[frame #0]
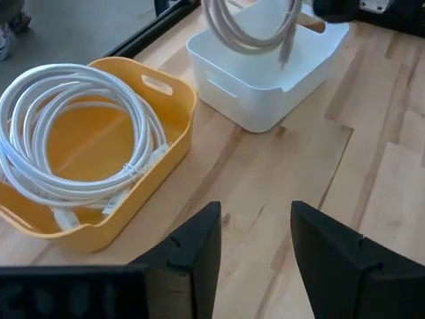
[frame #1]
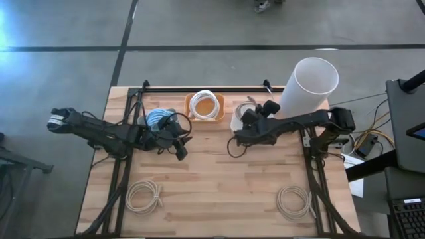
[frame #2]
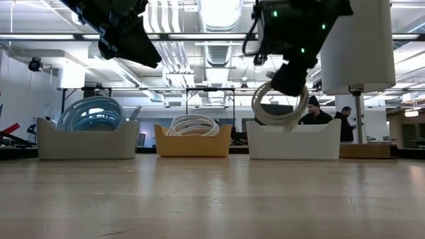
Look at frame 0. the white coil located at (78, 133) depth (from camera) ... 34.3 cm.
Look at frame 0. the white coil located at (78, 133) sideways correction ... Left by 19.5 cm.
